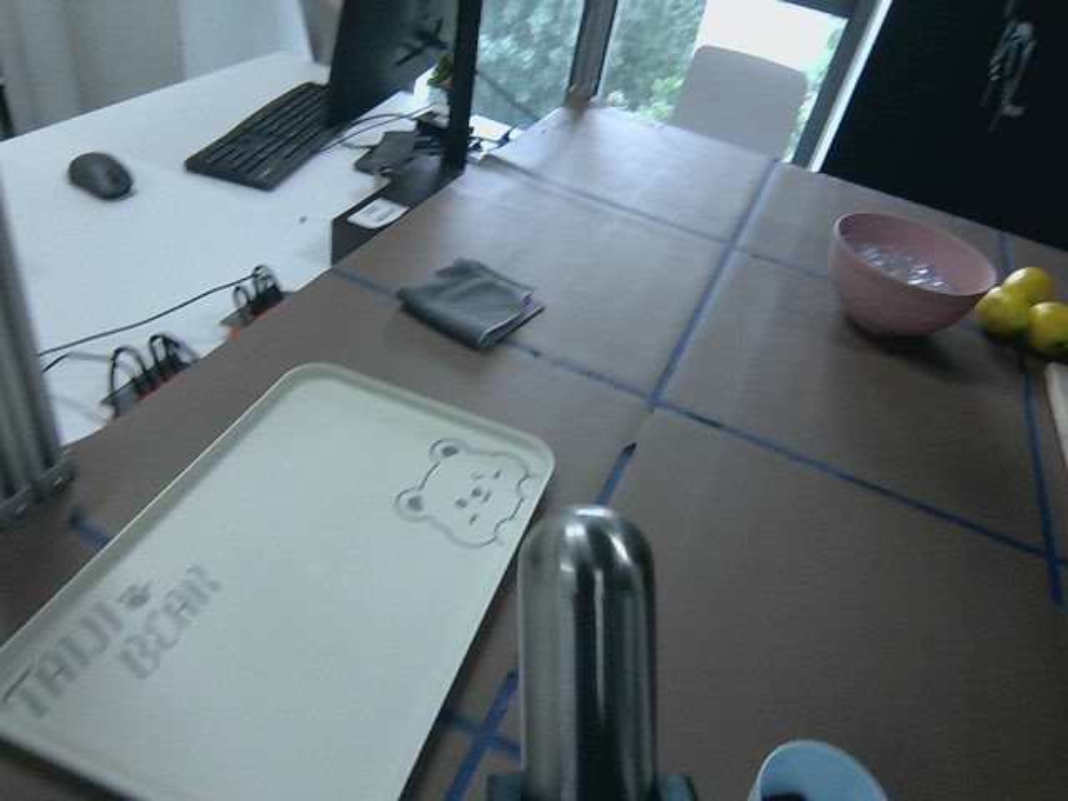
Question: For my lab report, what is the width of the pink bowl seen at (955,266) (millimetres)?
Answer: 160

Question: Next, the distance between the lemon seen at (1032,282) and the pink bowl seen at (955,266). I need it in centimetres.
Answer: 10.5

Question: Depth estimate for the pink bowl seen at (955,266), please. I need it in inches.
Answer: 33.7

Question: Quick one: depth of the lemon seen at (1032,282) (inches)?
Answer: 34.7

